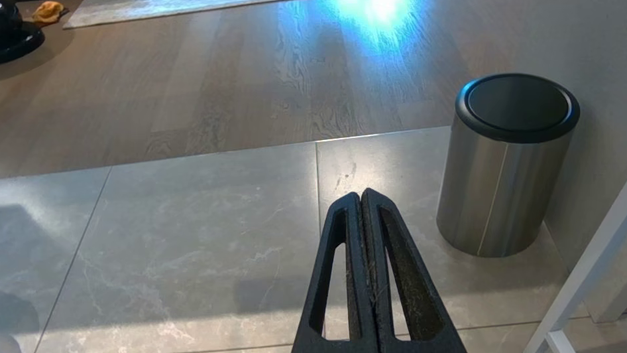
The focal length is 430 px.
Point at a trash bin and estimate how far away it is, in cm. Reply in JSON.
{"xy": [515, 107], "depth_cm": 70.6}
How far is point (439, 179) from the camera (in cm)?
100.6
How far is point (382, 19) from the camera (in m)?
1.554
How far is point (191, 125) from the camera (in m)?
1.245
